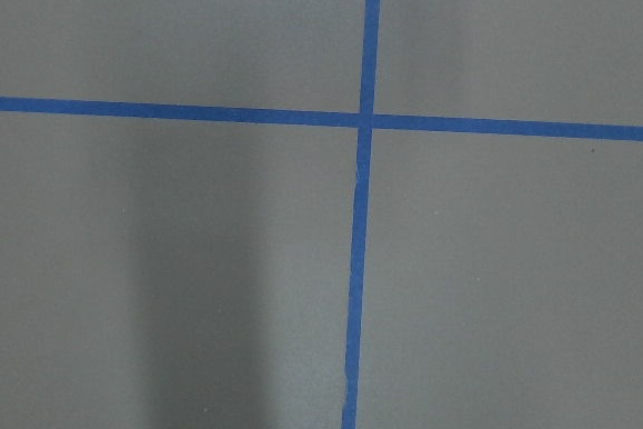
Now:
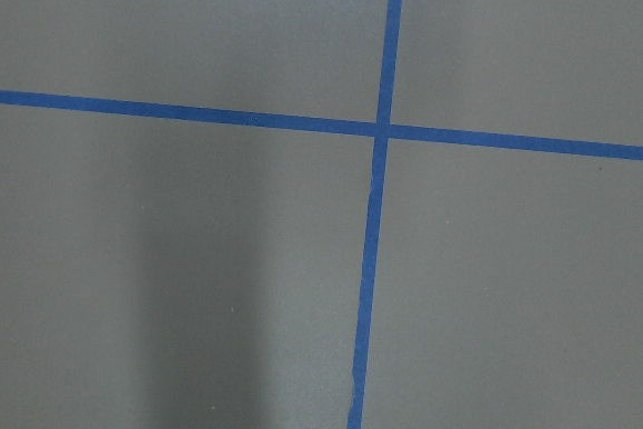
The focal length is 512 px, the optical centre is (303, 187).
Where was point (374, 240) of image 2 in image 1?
[362, 234]
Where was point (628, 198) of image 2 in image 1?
[625, 181]
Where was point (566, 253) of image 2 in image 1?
[562, 241]
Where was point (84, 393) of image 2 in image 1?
[75, 398]
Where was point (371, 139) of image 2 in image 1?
[354, 130]
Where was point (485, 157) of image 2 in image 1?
[474, 144]
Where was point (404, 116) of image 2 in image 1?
[388, 104]
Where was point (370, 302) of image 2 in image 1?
[360, 298]
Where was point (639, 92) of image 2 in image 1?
[634, 70]
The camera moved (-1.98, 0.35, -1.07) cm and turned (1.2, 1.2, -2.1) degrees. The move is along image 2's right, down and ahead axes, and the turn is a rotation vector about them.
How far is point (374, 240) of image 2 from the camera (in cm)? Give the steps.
In image 1: (362, 234)
Lens distortion: small
Corrected for the turn = (362, 234) rotated by (-1.2, -1.2, 2.1) degrees = (349, 247)
Disparity in x = 349 - 374 = -25 px
Pixels from centre = 349 - 303 = 46 px
Depth = (focal length * move right - pixels from centre * move ahead) / disparity = (512 * (-1.98) - 46 * (-1.07)) / (-25) = (-1013.76 - (-49.22)) / (-25) = -964.54 / (-25) = 38.6 cm
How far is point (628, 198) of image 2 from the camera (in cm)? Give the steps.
In image 1: (625, 181)
Lens distortion: small
Corrected for the turn = (625, 181) rotated by (-1.2, -1.2, 2.1) degrees = (610, 203)
Disparity in x = 610 - 628 = -18 px
Pixels from centre = 610 - 303 = 307 px
Depth = (focal length * move right - pixels from centre * move ahead) / disparity = (512 * (-1.98) - 307 * (-1.07)) / (-18) = (-1013.76 - (-328.49)) / (-18) = -685.27 / (-18) = 38.1 cm
